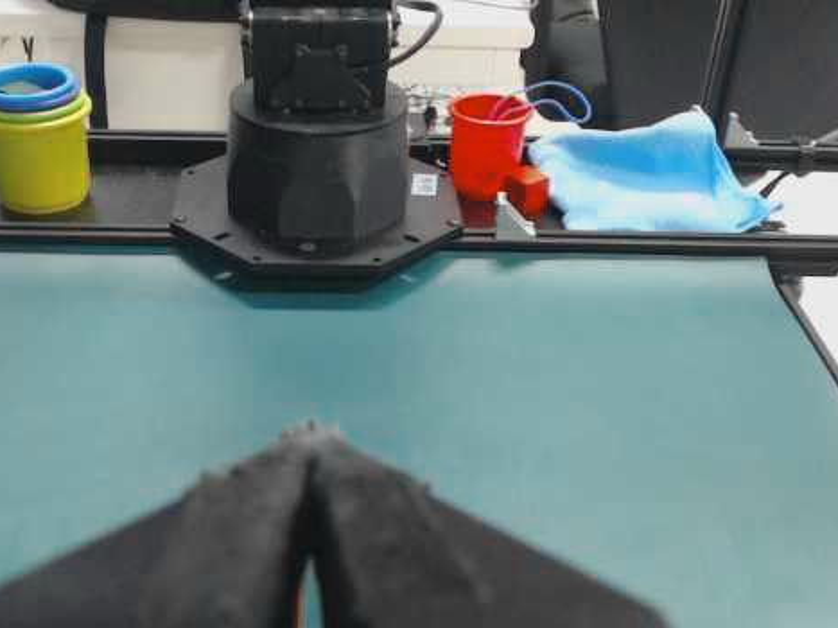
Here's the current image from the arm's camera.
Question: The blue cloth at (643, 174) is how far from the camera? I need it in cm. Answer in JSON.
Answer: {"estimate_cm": 98.3}

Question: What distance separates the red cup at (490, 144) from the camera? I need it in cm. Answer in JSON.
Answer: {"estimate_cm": 91.8}

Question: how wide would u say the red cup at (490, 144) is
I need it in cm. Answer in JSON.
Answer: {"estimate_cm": 5.8}

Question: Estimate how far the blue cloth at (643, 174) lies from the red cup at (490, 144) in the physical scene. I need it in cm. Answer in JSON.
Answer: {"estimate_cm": 15.8}

